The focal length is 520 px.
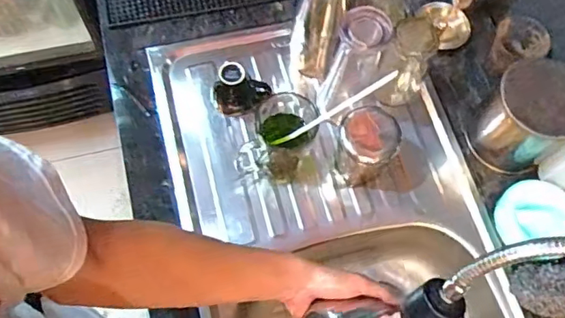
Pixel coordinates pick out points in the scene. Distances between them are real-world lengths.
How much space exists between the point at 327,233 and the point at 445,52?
0.349 m

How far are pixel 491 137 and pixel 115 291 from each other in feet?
1.749

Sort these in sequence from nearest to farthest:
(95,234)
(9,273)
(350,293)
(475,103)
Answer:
(9,273), (95,234), (350,293), (475,103)

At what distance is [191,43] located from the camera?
787 mm

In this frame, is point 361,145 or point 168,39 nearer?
point 361,145

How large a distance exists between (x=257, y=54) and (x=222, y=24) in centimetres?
7.7

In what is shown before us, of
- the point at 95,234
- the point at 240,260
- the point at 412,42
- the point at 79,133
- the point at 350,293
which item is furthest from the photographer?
the point at 79,133

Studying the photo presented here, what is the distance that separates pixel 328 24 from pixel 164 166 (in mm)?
293

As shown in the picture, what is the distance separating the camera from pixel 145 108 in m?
0.729

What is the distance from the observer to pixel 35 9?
1.304 m

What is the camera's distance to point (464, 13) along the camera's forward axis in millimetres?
814

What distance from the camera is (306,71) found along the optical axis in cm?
76.9

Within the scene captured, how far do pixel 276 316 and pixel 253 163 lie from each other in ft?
0.764

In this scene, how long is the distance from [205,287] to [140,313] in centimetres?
29.5

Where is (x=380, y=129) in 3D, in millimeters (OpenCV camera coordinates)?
(117, -36, 627)

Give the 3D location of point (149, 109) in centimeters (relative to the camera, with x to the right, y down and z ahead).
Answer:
(-18.3, -6.8, 72.1)

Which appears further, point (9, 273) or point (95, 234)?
point (95, 234)

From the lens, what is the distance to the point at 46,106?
1.462 meters

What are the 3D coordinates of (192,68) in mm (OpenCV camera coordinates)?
(-130, -131, 759)

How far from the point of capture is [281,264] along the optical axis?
0.553 metres

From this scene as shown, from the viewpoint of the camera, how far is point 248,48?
0.787 m

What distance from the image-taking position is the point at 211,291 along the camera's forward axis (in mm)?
518

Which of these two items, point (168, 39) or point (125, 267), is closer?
point (125, 267)
